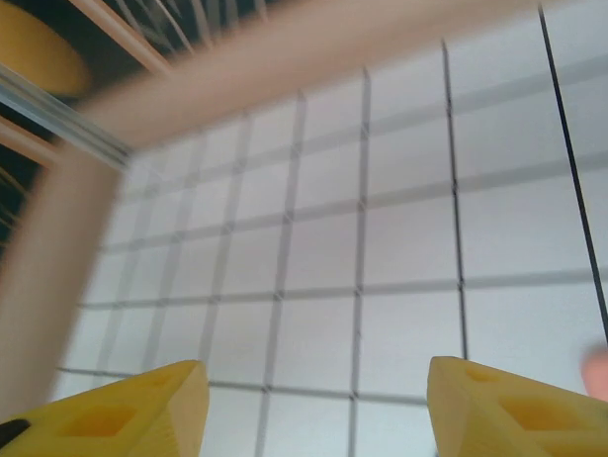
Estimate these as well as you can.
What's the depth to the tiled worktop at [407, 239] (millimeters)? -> The depth is 391 mm.
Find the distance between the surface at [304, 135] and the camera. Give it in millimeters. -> Approximately 533 mm.
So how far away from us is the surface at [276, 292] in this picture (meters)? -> Roughly 0.450 m from the viewpoint.
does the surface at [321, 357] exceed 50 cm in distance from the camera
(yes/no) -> No.
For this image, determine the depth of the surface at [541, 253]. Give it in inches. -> 12.7 in.
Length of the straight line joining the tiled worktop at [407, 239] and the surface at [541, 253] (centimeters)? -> Best guess: 11.7 cm.
